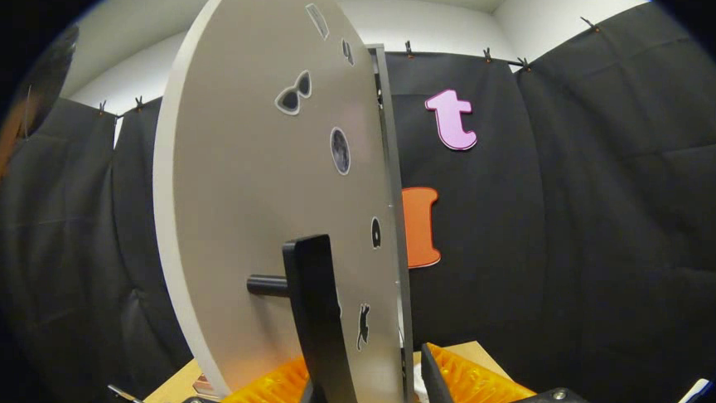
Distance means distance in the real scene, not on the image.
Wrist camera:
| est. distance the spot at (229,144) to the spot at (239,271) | 2.6 inches. |
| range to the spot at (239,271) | 4.2 inches. |
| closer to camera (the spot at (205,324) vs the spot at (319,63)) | The spot at (205,324). |
